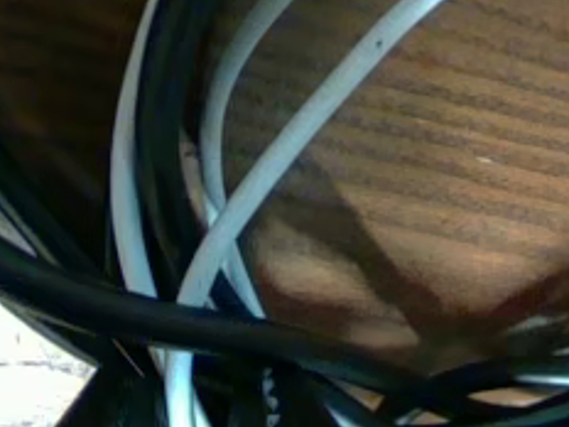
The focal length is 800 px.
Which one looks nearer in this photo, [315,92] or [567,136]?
[315,92]

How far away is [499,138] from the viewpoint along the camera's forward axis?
0.117 metres

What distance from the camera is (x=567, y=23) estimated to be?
0.111m

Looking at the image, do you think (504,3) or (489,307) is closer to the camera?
(504,3)

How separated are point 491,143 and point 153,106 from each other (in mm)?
54

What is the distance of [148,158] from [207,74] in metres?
0.014

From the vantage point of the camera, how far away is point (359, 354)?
0.104m

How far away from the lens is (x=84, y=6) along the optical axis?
86 mm

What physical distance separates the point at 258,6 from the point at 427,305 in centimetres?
6.0

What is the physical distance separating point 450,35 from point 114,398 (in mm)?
62

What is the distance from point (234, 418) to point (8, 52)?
49 mm

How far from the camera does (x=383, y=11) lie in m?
0.100

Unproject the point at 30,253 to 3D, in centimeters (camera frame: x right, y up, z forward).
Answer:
(-2.7, -0.4, 8.3)

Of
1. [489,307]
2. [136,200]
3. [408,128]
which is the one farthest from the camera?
[489,307]

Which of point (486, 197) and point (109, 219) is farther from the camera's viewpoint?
point (486, 197)

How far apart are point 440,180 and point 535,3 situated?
27 mm

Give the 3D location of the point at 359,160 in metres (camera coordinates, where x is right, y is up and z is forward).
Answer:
(0.010, 0.007, 0.111)

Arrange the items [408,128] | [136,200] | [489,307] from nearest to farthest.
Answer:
1. [136,200]
2. [408,128]
3. [489,307]

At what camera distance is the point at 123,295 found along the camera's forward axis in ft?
0.283

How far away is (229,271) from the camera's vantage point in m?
0.102

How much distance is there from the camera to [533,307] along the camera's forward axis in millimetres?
139

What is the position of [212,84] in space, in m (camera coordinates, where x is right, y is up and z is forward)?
(-0.009, 0.015, 0.093)

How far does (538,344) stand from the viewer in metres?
0.144
